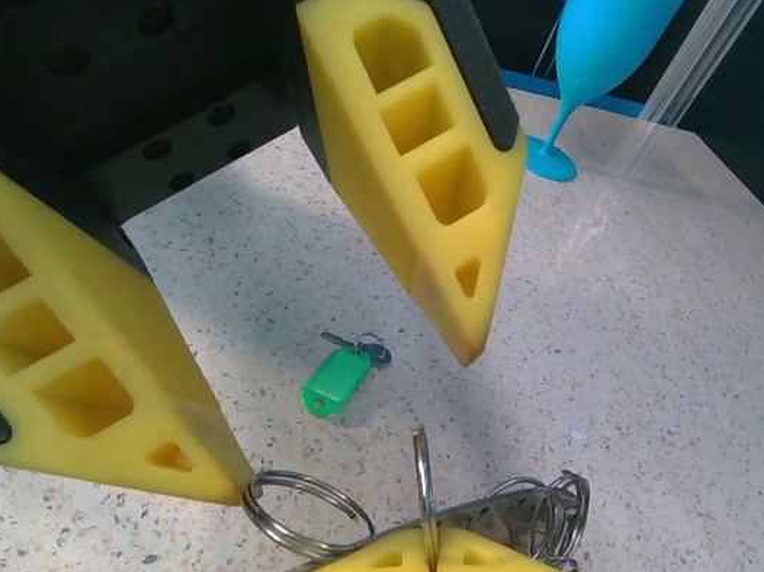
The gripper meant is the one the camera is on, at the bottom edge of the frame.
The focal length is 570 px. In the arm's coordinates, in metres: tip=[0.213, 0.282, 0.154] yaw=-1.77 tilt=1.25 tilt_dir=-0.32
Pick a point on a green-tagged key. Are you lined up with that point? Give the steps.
Green-tagged key: pixel (337, 383)
Where the gripper would land if lowered straight down: below the picture
Gap right in the picture ≈ -0.002 m
Gap up in the picture ≈ 0.146 m
Picture right, in the arm's axes = (cos(yaw), sin(yaw)) = (cos(-1.77), sin(-1.77)) = (-0.198, -0.980)
Picture up, in the arm's axes = (-sin(yaw), cos(yaw)) = (0.980, -0.198)
Move = gap right · picture right + gap up · picture up = -0.002 · (-0.198, -0.980) + 0.146 · (0.980, -0.198) = (0.143, -0.027) m
Goal = tip + move = (0.213, 0.282) + (0.143, -0.027) = (0.356, 0.255) m
Length of the move = √(0.143² + (-0.027)²) = 0.146 m
Lined up (within 0.02 m)? 0.146 ≥ 0.02, so no
